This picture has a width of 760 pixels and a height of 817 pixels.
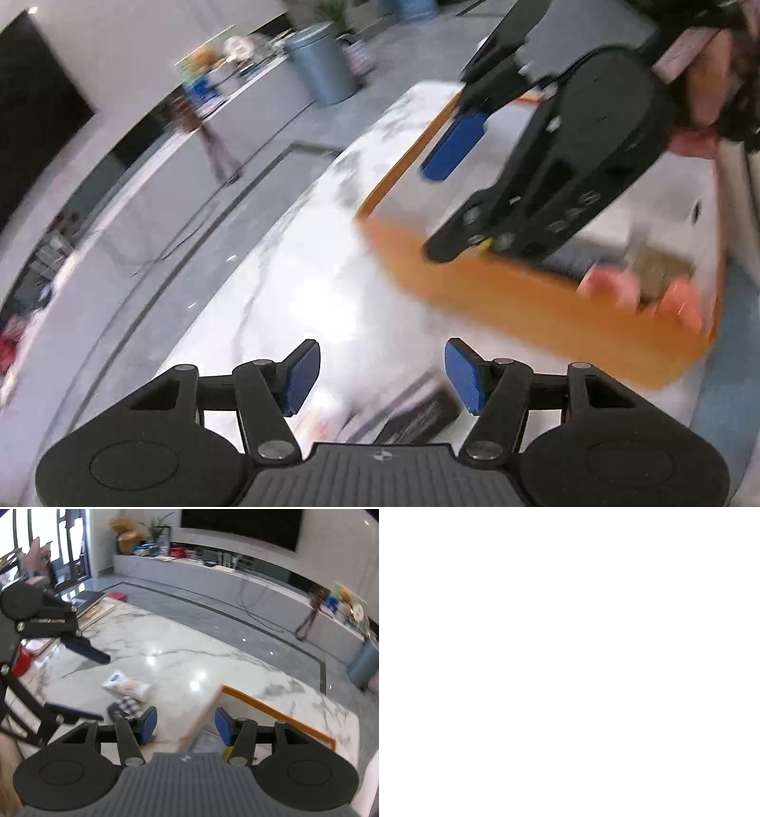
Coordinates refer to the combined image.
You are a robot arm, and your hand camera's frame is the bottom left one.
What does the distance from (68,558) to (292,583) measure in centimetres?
280.4

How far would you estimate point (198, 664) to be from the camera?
17.40 inches

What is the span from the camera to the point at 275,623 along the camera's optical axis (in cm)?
142.1

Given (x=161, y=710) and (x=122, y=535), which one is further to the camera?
(x=122, y=535)

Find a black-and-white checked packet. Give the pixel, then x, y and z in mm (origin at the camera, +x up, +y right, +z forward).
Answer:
(124, 707), at (-75, -119, 319)

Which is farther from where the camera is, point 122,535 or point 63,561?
point 63,561

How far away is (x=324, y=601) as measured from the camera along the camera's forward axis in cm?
119.4

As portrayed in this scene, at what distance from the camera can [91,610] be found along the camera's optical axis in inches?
21.85

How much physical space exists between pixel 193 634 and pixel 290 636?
3.960 feet

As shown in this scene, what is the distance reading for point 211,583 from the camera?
1.55 meters

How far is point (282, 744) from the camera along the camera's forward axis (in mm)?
62

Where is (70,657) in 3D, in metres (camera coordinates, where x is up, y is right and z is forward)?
(0.033, -0.333, 0.432)

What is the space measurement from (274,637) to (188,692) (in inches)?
46.58

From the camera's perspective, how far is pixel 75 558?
2.00 m

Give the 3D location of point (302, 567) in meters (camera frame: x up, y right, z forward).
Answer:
(0.910, 1.038, 1.149)

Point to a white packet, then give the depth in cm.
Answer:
[127,685], 35.3 cm

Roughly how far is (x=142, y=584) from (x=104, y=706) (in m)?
1.92

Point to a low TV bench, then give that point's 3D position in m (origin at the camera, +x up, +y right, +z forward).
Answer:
(237, 580), at (0.778, 0.446, 1.391)

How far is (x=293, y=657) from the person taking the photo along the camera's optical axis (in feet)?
3.77

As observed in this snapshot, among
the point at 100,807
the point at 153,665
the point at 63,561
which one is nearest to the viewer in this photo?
the point at 100,807
